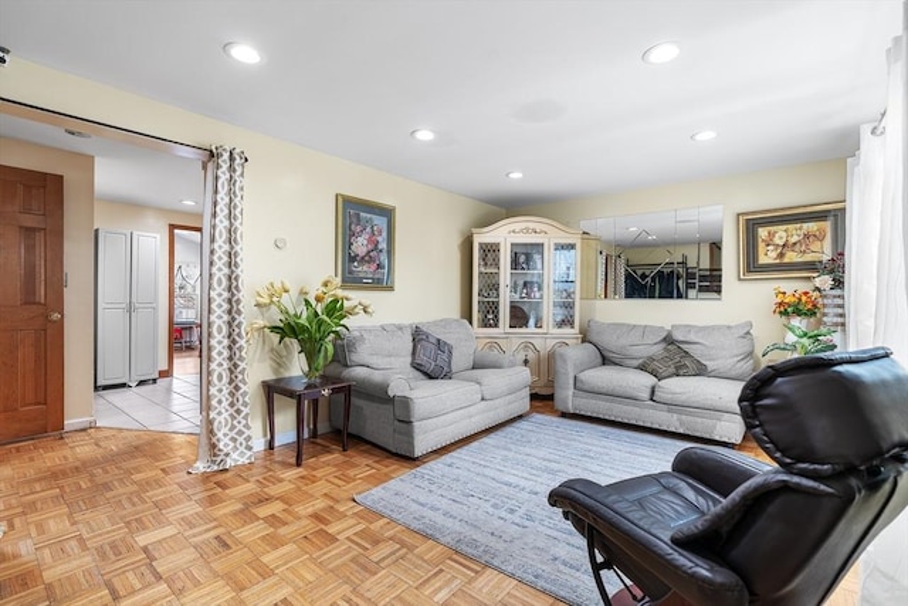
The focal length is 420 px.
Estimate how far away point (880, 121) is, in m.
2.046
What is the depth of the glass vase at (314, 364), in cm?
304.5
